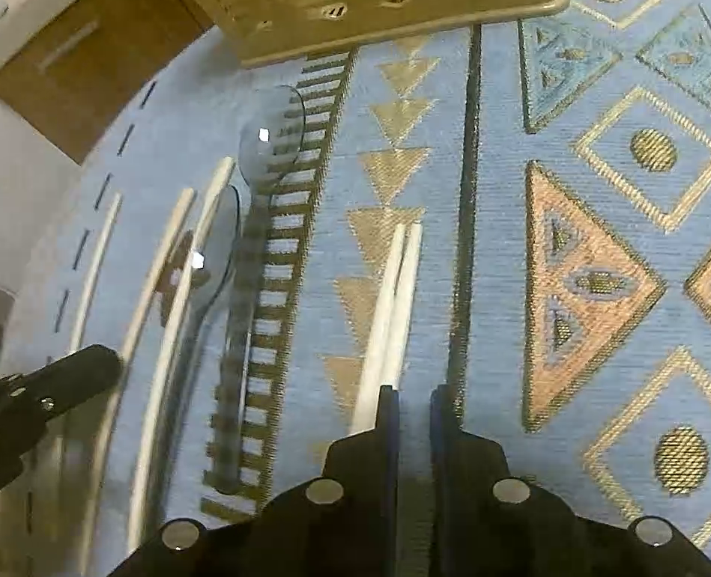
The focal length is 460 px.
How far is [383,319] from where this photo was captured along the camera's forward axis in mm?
146

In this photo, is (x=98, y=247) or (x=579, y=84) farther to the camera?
(x=98, y=247)

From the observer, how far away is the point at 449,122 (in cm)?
16.6

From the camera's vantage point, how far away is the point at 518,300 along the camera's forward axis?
0.130 meters

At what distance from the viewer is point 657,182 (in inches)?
4.85

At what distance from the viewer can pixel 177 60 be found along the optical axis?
0.974ft

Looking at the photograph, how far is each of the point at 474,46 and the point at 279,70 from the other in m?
0.106

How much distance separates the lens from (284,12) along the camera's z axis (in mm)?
200

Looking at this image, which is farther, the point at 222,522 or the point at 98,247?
the point at 98,247

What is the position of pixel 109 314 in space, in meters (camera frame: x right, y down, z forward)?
(-0.126, 0.013, 0.211)

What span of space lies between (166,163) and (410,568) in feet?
0.754

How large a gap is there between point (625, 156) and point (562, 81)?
0.141 feet

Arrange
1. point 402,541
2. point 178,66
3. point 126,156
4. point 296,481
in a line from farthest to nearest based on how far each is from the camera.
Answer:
point 178,66
point 126,156
point 296,481
point 402,541

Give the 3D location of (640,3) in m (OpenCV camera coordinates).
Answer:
(0.126, -0.134, 0.152)

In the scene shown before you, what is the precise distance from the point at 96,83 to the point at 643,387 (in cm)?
67.2

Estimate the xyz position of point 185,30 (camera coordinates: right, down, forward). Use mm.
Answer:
(-204, -293, 445)

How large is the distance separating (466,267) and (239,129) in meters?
0.144

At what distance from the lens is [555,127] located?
14.6 centimetres

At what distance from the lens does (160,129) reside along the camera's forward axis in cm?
26.0

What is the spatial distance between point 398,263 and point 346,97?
91 mm

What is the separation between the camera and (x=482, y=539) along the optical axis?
0.227 feet

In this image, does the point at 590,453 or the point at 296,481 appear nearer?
the point at 590,453

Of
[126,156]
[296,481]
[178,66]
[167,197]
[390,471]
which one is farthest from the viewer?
[178,66]
